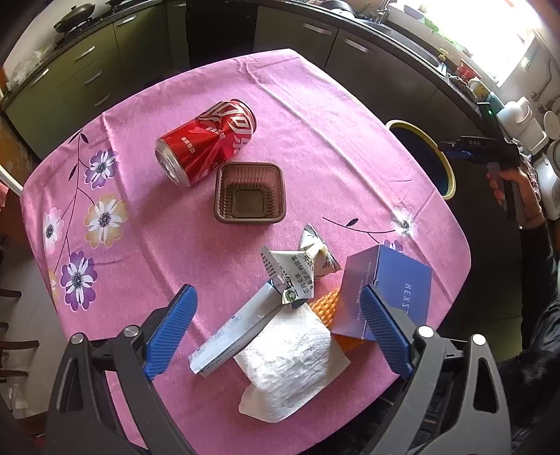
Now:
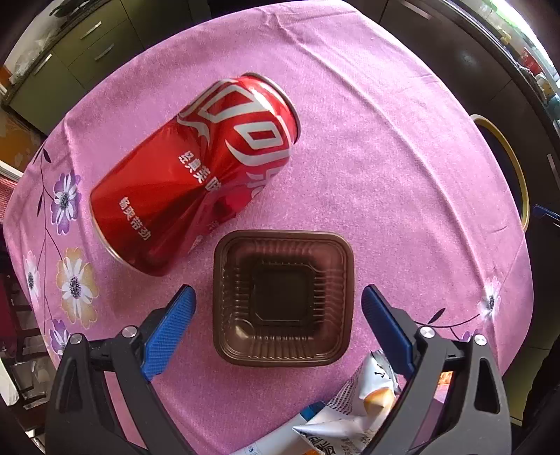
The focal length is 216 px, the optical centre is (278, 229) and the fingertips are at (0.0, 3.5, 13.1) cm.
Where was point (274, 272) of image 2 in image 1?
[244, 190]
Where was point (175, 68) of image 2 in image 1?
[184, 95]
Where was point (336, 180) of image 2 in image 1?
[276, 151]
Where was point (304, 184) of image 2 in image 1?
[259, 153]
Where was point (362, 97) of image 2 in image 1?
[293, 113]
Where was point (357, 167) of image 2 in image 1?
[288, 146]
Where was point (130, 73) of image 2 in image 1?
[155, 94]
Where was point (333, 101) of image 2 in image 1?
[276, 115]
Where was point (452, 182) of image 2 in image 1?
[353, 152]
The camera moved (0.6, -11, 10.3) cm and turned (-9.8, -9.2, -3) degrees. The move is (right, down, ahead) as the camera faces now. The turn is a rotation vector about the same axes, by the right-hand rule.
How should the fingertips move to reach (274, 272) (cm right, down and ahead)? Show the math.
In image 1: (244, 190)
Lens distortion: small
Without the rotation = (244, 190) rotated by (9.8, 9.2, 3) degrees = (281, 150)
Parallax in y = 150 - 272 = -122 px
Pixels from centre = 150 - 229 = -79 px
Depth = (focal length * move down - pixels from centre * move ahead) / parallax = (216 * (-11) - (-79) * 10.3) / (-122) = (-2376 - (-813.7)) / (-122) = -1562.3 / (-122) = 12.8 cm
Right of the camera = (x - centre x) * depth / focal length = (274 - 278) * 12.8 / 216 = -0.2 cm
Down from the camera = (y - centre y) * depth / focal length = (272 - 229) * 12.8 / 216 = 2.5 cm
Offset = (right, down, depth) - fingertips = (-0.2, 2.5, 12.8) - (0.0, 3.5, 13.1) = (-0.2, -1.0, -0.3) cm
Would the fingertips close on that exact spot? yes
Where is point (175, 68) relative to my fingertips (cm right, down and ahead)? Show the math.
In image 1: (184, 95)
Lens distortion: noticeable, but triangulation still works here
Without the rotation = (184, 95) rotated by (9.8, 9.2, 3) degrees = (222, 43)
Parallax in x = 222 - 175 = 47 px
Pixels from centre = 222 - 278 = -56 px
Depth = (focal length * move right - pixels from centre * move ahead) / parallax = (216 * 0.6 - (-56) * 10.3) / 47 = (129.6 - (-576.8)) / 47 = 706.4 / 47 = 15.0 cm
Right of the camera ~ -10.1 cm
Down from the camera ~ -15.8 cm
Offset = (right, down, depth) - fingertips = (-10.1, -15.8, 15.0) - (0.0, 3.5, 13.1) = (-10.1, -19.3, 1.9) cm
Would the fingertips close on that exact spot? no
